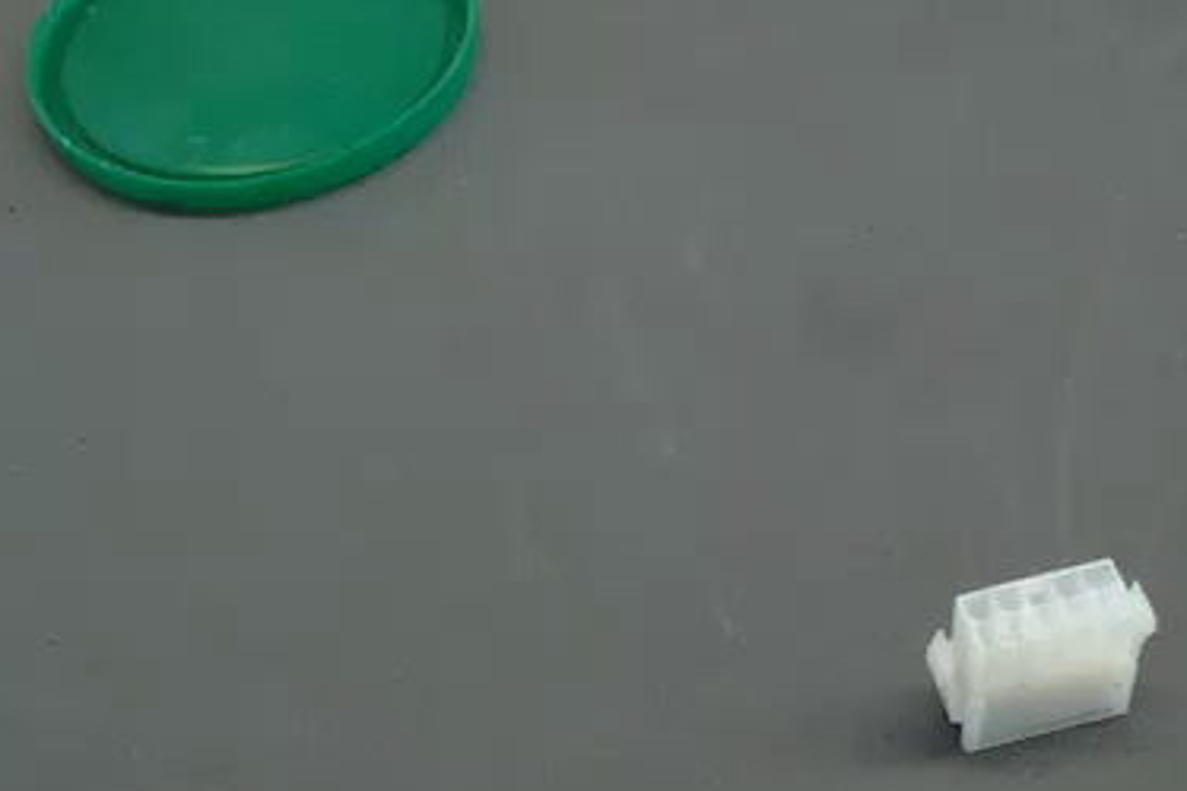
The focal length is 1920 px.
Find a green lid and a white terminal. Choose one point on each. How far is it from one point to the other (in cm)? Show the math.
Green lid: pixel (258, 49), depth: about 38.3 cm
White terminal: pixel (1042, 652), depth: about 26.2 cm
Gap in the image plane: about 16.8 cm
Depth gap = 38.3 - 26.2 = 12.1 cm
Straight-line distance = sqrt(gap in the image plane^2 + depth gap^2) = sqrt(16.8^2 + 12.1^2) = 20.7 cm
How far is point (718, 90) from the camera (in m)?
0.367
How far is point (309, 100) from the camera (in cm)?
37.2
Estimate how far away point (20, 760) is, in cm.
28.9
